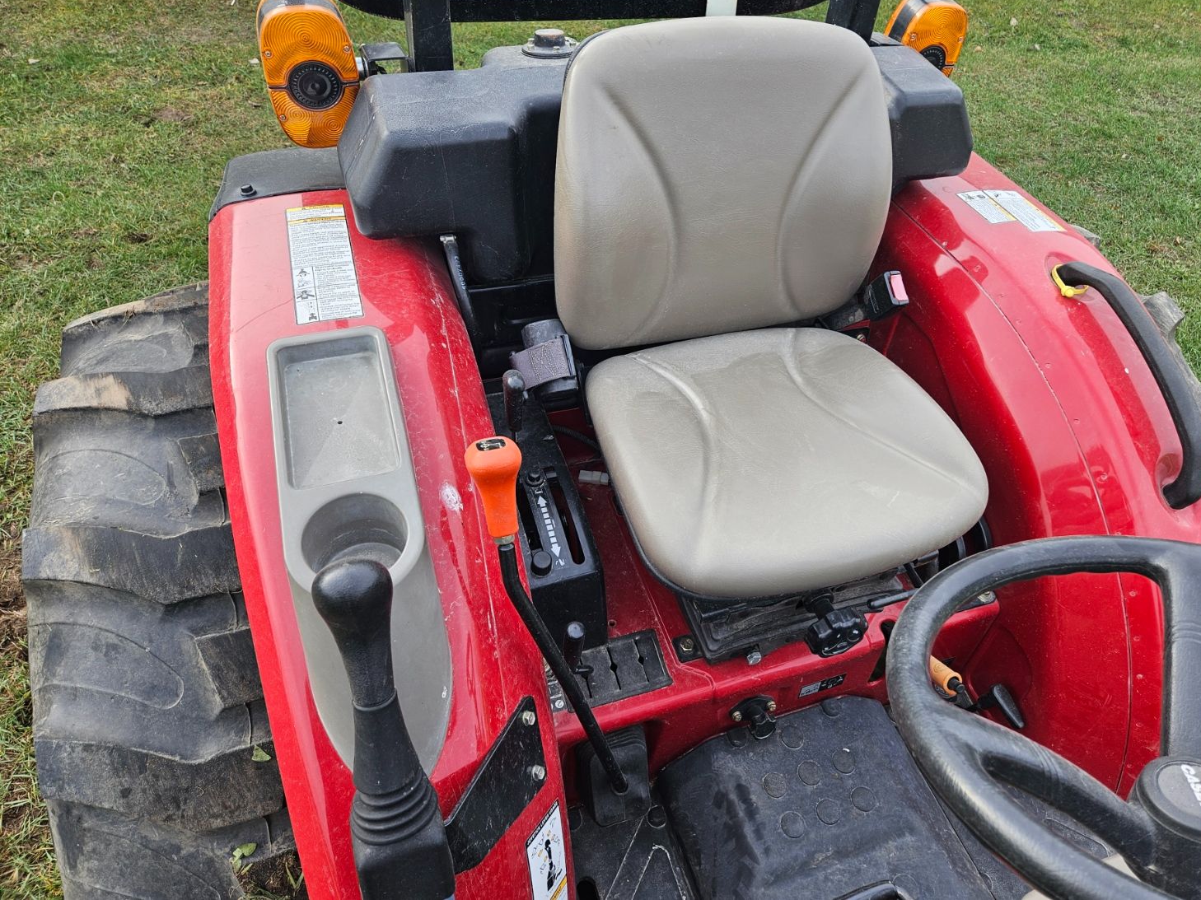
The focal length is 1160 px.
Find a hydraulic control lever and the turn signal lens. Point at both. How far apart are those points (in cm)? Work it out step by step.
Hydraulic control lever: at (504, 527), depth ≈ 113.6 cm
Turn signal lens: at (307, 65), depth ≈ 147.7 cm
Difference across the image ≈ 62.9 cm
Depth difference = 147.7 - 113.6 = 34.1 cm
Total distance = √(difference across the image² + depth difference²) = √(62.9² + 34.1²) = 71.5 cm
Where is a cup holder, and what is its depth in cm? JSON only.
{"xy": [353, 532], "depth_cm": 111.4}
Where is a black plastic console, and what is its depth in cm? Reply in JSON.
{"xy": [515, 140], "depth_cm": 144.1}
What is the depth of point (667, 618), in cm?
151.2
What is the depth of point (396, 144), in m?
1.38
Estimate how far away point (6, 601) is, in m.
1.81
